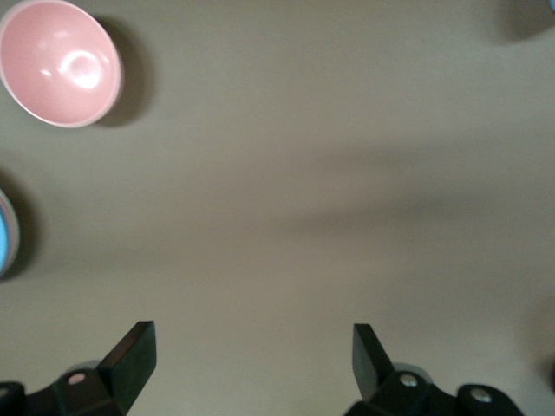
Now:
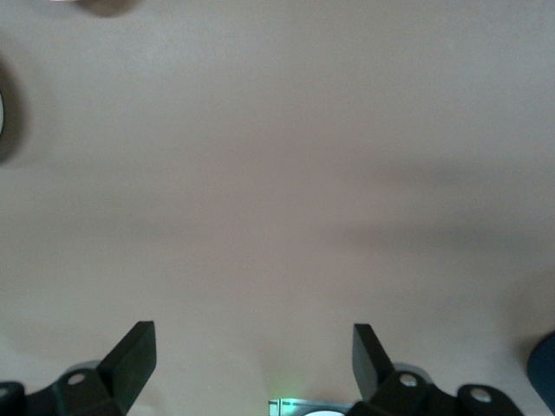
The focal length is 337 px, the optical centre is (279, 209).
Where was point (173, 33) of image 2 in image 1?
[185, 133]
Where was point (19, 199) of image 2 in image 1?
[39, 308]
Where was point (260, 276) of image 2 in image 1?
[292, 342]
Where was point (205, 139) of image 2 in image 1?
[225, 225]
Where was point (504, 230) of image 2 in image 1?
[511, 265]
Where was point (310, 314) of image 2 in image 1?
[344, 370]
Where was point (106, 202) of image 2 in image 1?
[131, 297]
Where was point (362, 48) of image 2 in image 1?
[363, 127]
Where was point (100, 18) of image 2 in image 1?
[111, 129]
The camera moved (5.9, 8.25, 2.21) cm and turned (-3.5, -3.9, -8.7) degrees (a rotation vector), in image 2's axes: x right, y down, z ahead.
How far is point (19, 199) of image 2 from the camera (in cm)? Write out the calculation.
Same point in image 1: (39, 308)
Lens distortion: small
Without the rotation = (39, 308) rotated by (3.5, 3.9, 8.7) degrees = (65, 249)
Shift in y = 249 - 199 = 50 px
Pixels from centre = 249 - 209 = 40 px
Depth = (focal length · move down - pixels from centre · move ahead) / shift = (337 · 8.25 - 40 · 2.21) / 50 = (2780.25 - 88.4) / 50 = 2691.85 / 50 = 53.8 cm
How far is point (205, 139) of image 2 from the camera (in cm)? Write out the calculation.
Same point in image 1: (225, 225)
Lens distortion: small
Without the rotation = (225, 225) rotated by (3.5, 3.9, 8.7) degrees = (248, 198)
Shift in y = 198 - 139 = 59 px
Pixels from centre = 198 - 209 = -11 px
Depth = (focal length · move down - pixels from centre · move ahead) / shift = (337 · 8.25 - (-11) · 2.21) / 59 = (2780.25 - (-24.31)) / 59 = 2804.56 / 59 = 47.5 cm
